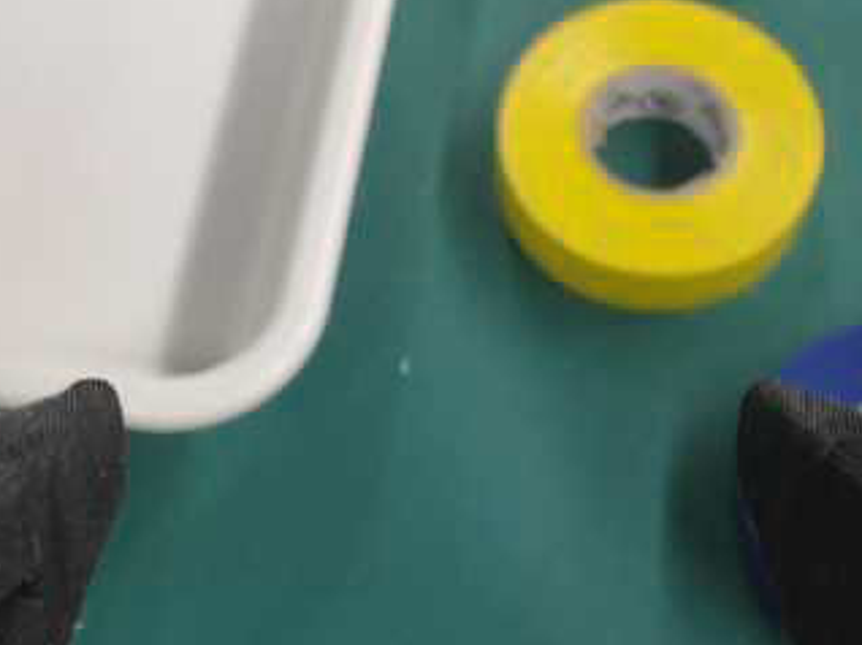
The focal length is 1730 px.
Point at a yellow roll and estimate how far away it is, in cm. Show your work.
Pixel: (635, 58)
Opposite edges: (500, 154), (822, 154)
Size in the image = 822 - 500 = 322 px
Real size: about 7.3 cm
Depth = focal length * real size / size in the image = 1730 * 7.3 / 322 = 39.2 cm
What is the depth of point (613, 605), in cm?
36.5
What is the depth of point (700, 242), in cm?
38.1
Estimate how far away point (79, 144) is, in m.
0.41
